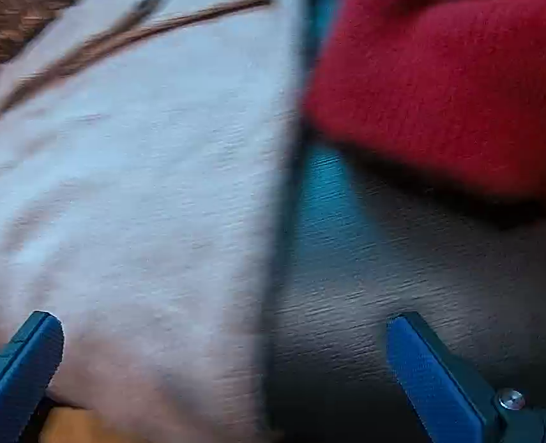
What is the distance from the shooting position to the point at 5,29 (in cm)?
76.1

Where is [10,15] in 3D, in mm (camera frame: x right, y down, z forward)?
(-650, -517, 721)

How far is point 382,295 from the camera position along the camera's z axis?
0.130 m

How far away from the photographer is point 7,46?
2.666ft

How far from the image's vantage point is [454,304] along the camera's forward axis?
118 millimetres

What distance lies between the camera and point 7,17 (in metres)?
0.727

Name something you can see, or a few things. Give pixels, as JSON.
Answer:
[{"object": "red knitted sweater", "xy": [509, 25]}]

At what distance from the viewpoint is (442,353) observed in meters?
0.088

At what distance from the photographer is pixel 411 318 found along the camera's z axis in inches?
4.14

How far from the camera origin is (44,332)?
0.303 feet

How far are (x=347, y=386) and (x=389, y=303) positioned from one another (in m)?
0.031

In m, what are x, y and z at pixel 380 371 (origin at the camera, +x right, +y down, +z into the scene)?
(0.036, 0.049, 0.120)
